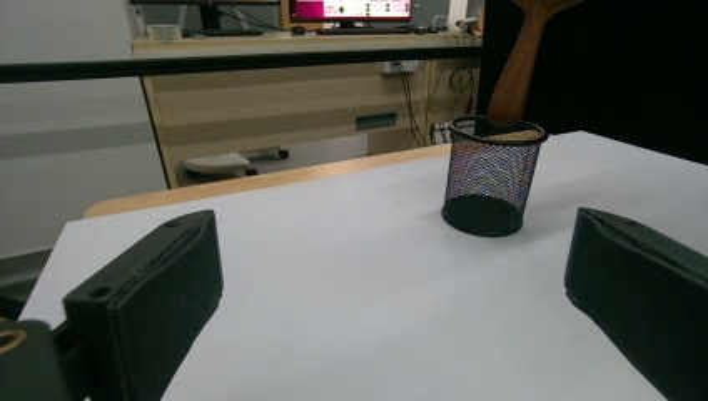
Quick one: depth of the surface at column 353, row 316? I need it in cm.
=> 25.8 centimetres
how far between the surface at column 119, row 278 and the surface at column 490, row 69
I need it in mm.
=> 1476 millimetres
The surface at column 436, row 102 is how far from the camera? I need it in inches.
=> 67.4 inches
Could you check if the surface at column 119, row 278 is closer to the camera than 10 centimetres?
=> yep
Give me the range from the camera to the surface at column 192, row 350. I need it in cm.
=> 23.2 centimetres
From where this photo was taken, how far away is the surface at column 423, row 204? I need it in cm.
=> 41.3 centimetres
